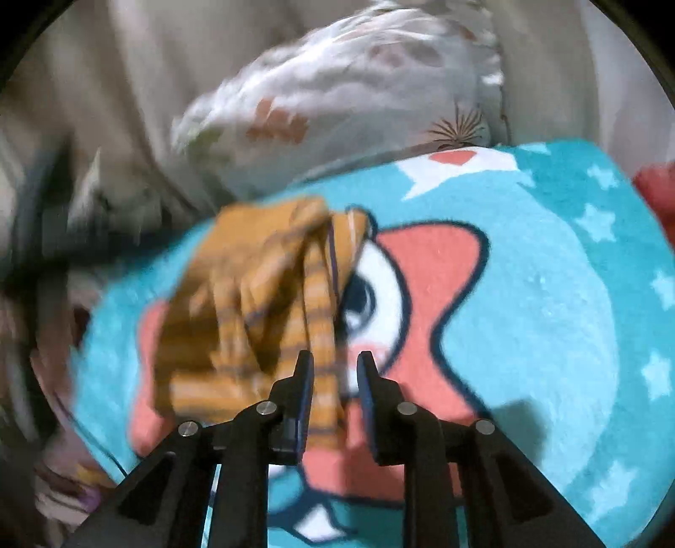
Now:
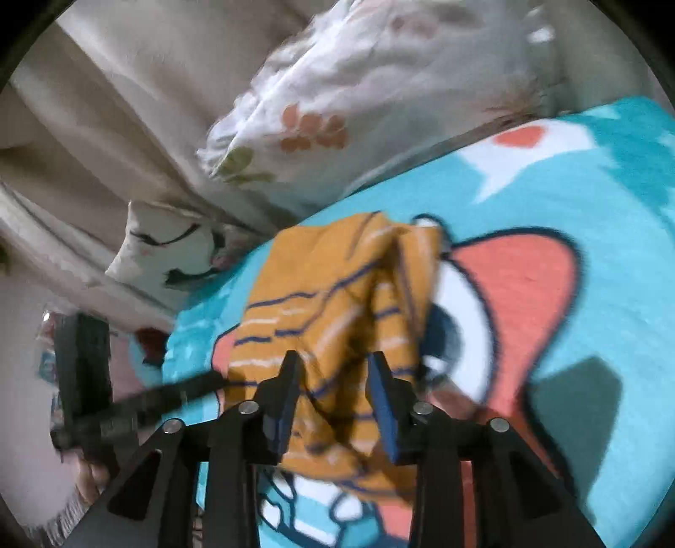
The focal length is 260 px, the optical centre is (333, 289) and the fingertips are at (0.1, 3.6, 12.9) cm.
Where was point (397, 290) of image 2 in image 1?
[325, 256]
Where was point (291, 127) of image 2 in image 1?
[261, 117]
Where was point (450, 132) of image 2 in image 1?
[392, 145]
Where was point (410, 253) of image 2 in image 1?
[339, 230]
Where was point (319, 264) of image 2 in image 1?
[258, 232]
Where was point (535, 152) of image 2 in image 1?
[463, 168]
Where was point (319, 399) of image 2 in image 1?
[250, 327]
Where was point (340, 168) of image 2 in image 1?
[291, 161]
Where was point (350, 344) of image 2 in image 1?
[280, 289]
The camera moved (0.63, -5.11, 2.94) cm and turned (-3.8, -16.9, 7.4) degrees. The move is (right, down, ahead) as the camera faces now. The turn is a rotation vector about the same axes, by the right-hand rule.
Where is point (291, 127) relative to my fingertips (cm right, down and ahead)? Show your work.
In image 1: (261, 117)
Lens distortion: too large to triangulate
Estimated depth ≈ 25.6 cm
Right of the camera ≈ -4.9 cm
Down from the camera ≈ -18.7 cm
Offset = (right, down, depth) - fingertips = (-4.9, -18.7, 25.6) - (0.1, 3.6, 12.9) = (-5.0, -22.3, 12.7) cm
Between the fingers? no
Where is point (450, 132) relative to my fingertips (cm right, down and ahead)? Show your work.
In image 1: (392, 145)
Lens distortion: too large to triangulate
Estimated depth ≈ 23.1 cm
Right of the camera ≈ 13.1 cm
Down from the camera ≈ -17.6 cm
Offset = (right, down, depth) - fingertips = (13.1, -17.6, 23.1) - (0.1, 3.6, 12.9) = (13.0, -21.2, 10.2) cm
Between the fingers? no
